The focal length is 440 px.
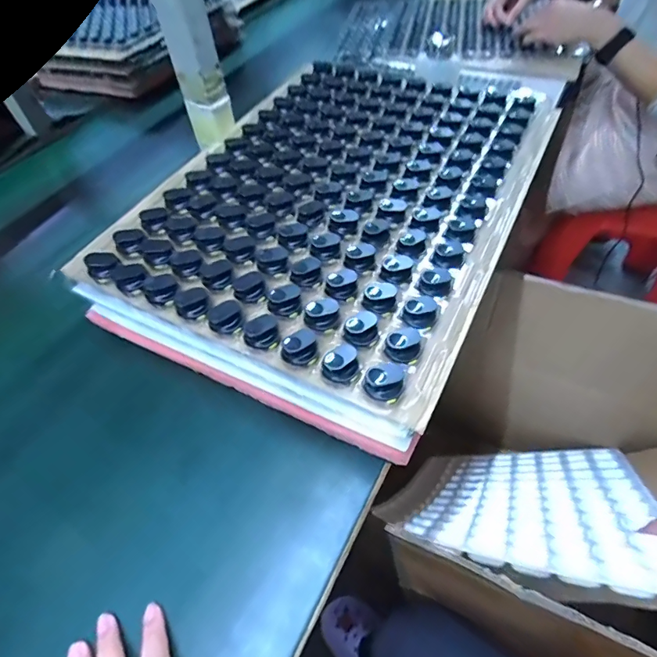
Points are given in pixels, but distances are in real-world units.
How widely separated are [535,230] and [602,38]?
41.9 cm

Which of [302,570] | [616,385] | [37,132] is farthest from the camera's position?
[37,132]

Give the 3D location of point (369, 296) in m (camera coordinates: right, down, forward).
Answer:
(0.035, -0.027, 0.367)

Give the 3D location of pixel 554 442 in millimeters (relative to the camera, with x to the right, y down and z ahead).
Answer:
(454, 229, 877)

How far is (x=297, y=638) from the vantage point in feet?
1.037

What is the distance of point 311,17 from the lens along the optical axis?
4.664 ft

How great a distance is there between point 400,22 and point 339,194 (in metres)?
0.737

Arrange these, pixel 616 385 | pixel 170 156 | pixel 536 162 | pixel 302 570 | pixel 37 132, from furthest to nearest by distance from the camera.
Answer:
pixel 170 156 → pixel 37 132 → pixel 616 385 → pixel 536 162 → pixel 302 570

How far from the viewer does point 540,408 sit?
0.825 m

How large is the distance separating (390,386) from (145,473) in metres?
0.258

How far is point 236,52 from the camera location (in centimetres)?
107.6

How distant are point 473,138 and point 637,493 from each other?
1.741 feet

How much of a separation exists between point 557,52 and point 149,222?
31.56 inches

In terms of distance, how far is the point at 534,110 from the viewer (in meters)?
0.537

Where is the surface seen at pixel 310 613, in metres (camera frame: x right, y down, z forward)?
(-0.014, 0.212, 0.324)

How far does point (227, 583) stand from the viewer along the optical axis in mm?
349

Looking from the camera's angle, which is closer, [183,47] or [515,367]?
[183,47]

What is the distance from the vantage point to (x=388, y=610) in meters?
0.863

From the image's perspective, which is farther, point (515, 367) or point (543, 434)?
point (543, 434)

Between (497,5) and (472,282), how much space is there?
2.634 ft

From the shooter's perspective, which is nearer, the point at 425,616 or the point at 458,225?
the point at 458,225

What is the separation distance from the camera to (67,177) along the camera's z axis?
35.23 inches

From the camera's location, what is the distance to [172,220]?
45.1 centimetres
